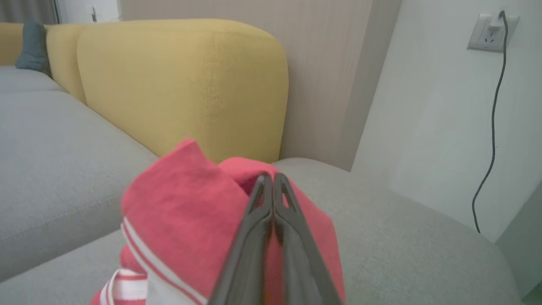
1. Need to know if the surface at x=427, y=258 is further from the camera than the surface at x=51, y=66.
No.
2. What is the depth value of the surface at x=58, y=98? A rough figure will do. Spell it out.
Thirty-nine inches.
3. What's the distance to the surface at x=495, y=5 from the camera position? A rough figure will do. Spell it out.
Twenty inches.
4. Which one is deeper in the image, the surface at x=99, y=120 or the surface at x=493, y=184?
The surface at x=99, y=120.
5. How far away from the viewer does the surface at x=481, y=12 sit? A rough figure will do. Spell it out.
Twenty-one inches.
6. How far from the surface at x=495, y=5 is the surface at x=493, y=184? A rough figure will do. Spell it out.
Nineteen inches.
